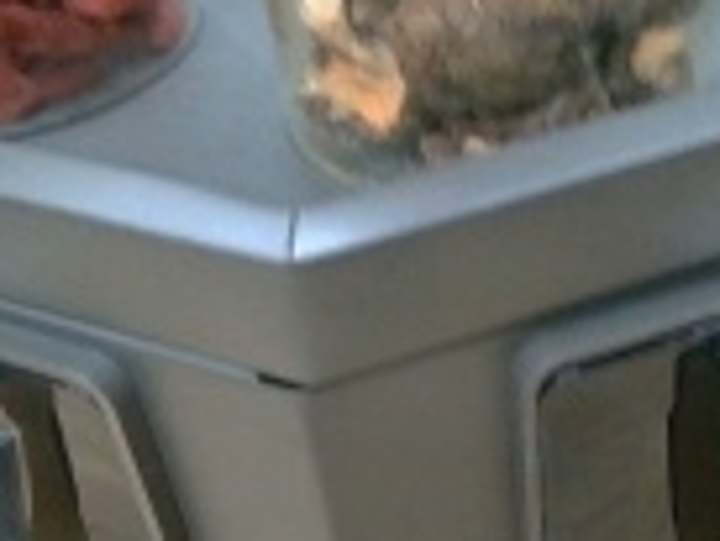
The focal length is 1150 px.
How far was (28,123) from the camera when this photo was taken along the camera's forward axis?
0.19 m

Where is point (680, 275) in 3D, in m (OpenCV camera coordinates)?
(0.042, 0.001, 0.150)

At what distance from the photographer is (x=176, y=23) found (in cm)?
19.9

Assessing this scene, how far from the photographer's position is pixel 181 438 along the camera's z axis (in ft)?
0.53

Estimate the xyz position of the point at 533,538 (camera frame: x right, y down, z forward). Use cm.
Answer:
(2.6, 4.0, 16.5)

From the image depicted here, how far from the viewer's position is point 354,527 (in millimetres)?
160

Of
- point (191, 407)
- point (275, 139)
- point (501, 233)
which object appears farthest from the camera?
point (275, 139)

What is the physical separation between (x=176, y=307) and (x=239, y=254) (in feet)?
0.05

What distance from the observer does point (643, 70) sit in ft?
0.50

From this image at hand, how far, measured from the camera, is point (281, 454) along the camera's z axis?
5.94 inches

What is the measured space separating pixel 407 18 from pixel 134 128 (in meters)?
0.06

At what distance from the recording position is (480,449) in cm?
15.8

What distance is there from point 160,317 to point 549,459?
2.19 inches

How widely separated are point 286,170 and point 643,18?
0.06 metres

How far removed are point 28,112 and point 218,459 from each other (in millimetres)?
66

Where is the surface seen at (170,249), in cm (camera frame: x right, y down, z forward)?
(-2.2, -0.2, 13.4)

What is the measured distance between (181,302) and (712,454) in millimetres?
85

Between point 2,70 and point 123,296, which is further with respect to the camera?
point 2,70

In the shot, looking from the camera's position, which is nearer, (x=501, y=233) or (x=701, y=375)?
(x=501, y=233)

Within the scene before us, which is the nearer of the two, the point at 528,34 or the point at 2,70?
the point at 528,34

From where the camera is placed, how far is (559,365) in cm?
14.5

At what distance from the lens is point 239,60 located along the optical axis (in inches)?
7.85

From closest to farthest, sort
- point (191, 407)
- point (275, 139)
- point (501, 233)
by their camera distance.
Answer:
point (501, 233)
point (191, 407)
point (275, 139)
